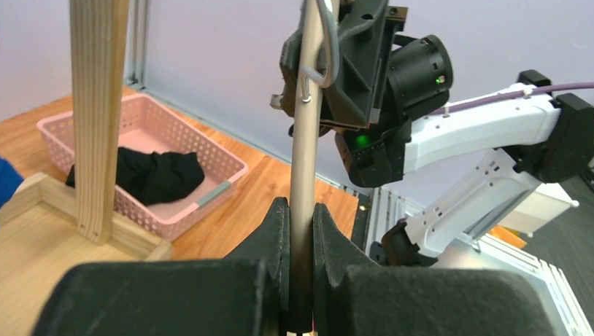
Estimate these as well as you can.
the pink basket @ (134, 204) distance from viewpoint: 0.48 metres
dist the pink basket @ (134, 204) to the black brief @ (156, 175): 0.08 metres
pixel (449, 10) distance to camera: 0.60 metres
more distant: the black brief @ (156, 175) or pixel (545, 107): the black brief @ (156, 175)
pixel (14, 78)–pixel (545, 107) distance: 0.83 metres
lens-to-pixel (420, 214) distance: 0.51 metres
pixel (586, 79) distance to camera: 0.59 metres
